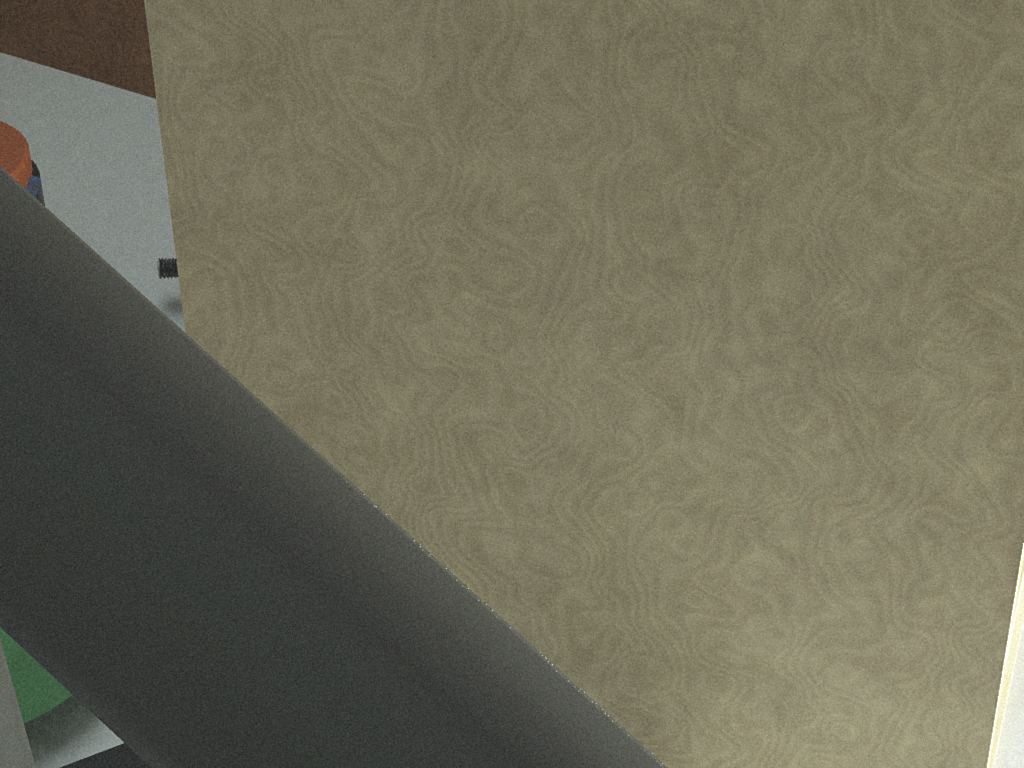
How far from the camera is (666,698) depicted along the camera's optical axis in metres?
0.989

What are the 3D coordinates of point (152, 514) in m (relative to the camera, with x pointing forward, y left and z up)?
(0.521, 0.074, -0.027)

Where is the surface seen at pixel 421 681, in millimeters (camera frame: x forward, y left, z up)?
(518, 19, -61)

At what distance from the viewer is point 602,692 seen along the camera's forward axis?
0.998 metres

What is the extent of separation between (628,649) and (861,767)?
102 mm

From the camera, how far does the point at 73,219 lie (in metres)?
1.438

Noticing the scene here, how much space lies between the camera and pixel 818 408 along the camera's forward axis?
0.873 m

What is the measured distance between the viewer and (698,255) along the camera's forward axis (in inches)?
33.33

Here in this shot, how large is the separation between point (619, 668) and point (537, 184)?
0.749 feet

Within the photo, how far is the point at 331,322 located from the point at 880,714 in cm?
25.7

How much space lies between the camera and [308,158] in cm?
87.0

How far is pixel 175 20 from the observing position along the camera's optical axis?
849mm

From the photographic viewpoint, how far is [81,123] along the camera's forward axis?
4.959 ft

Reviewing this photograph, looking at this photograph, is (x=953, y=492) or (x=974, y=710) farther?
(x=974, y=710)

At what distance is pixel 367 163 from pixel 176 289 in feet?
1.776

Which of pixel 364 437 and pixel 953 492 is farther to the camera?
pixel 364 437

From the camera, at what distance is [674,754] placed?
39.72 inches

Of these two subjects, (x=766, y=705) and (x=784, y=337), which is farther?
(x=766, y=705)

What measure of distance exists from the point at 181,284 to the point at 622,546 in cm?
19.0

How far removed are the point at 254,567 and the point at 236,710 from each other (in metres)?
0.029

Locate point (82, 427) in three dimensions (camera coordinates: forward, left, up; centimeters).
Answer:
(52.5, 8.9, -0.9)
